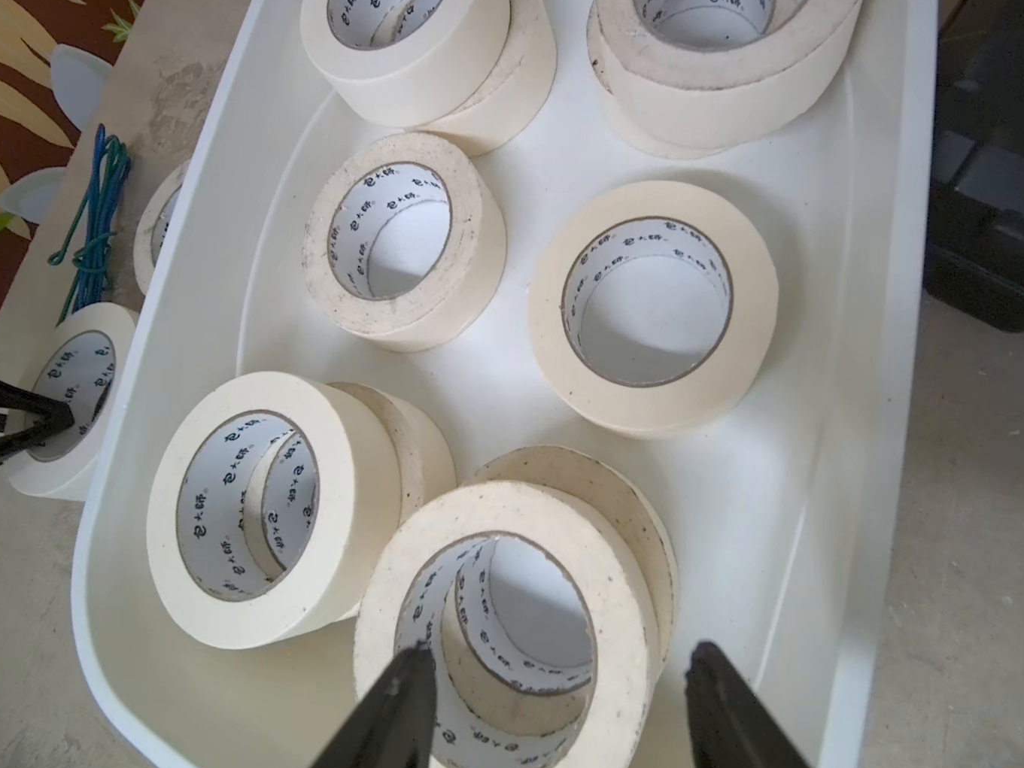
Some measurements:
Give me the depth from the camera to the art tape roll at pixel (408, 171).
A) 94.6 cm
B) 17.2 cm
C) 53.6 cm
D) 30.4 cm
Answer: D
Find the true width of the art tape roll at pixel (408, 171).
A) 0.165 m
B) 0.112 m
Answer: B
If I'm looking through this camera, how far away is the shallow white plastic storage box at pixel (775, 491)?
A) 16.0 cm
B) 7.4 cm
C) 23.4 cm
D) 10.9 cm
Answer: C
